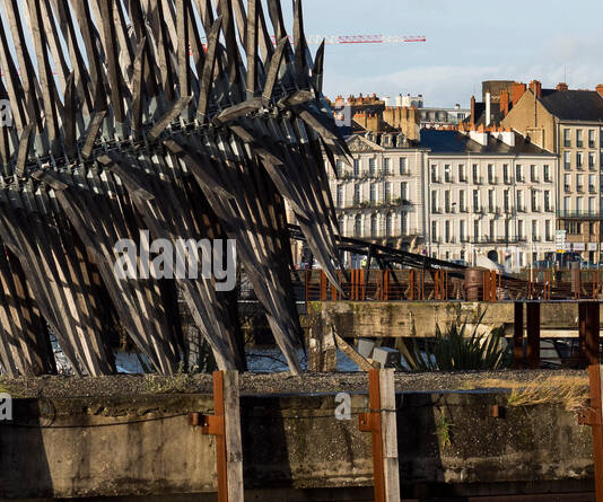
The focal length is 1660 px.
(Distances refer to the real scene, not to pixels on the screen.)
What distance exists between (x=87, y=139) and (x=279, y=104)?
1.94m

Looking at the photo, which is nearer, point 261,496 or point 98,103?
point 261,496

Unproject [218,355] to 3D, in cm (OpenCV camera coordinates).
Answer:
(-77, 98, 1548)

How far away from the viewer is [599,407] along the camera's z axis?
12.8m

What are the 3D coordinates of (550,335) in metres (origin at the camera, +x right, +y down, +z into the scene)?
(5.84, 2.00, 39.64)

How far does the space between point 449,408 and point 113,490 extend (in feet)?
8.82

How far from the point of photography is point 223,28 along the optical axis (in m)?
16.4

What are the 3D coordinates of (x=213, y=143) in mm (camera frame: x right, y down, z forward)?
(-836, -1024, 15899)

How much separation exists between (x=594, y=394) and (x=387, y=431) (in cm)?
181

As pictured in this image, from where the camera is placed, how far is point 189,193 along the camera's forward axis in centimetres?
1607

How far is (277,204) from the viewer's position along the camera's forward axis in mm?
16684

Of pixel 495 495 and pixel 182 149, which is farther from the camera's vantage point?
pixel 182 149

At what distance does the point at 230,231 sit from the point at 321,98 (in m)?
1.57

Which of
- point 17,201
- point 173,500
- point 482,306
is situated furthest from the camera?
point 482,306

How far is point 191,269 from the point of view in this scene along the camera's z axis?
15.6m

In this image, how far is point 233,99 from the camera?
52.9ft

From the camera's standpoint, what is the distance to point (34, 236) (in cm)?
1551

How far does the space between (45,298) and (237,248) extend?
76.3 inches

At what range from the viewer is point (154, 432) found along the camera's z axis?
473 inches

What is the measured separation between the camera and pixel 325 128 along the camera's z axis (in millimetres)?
16018

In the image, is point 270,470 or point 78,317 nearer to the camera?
point 270,470

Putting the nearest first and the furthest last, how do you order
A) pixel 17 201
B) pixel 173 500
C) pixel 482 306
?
pixel 173 500 < pixel 17 201 < pixel 482 306

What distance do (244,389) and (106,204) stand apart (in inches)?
111
